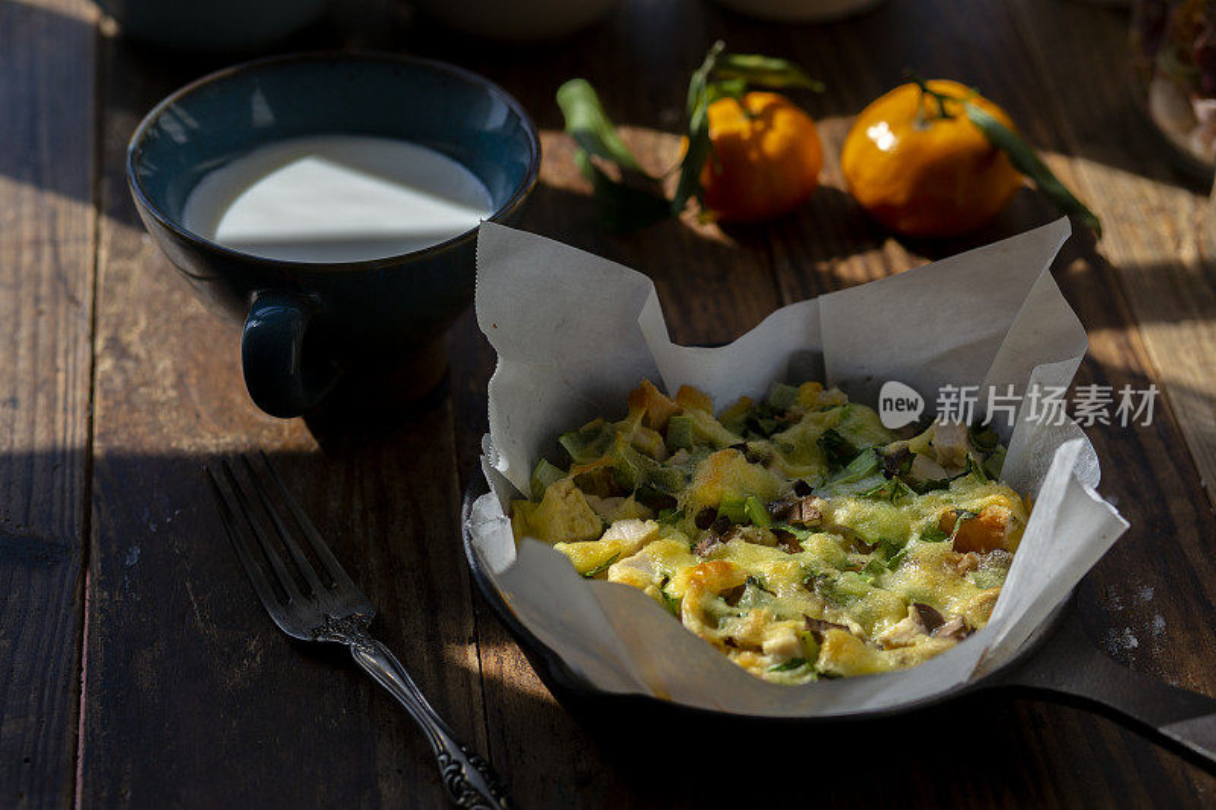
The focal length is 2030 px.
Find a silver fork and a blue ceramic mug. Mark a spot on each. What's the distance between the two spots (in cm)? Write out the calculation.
Silver fork: pixel (333, 614), depth: about 60.9 cm
Blue ceramic mug: pixel (345, 297), depth: about 63.3 cm
Gap across the image: about 9.7 cm
Depth gap = 63.3 - 60.9 = 2.4 cm
Distance = sqrt(gap across the image^2 + depth gap^2) = sqrt(9.7^2 + 2.4^2) = 10.0 cm
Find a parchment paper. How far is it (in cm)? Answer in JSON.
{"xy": [821, 338], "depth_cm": 65.1}
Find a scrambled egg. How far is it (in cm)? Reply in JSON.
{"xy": [789, 526], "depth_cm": 60.0}
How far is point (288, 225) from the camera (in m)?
0.67
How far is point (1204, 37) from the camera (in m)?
0.79
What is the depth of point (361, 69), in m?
0.73
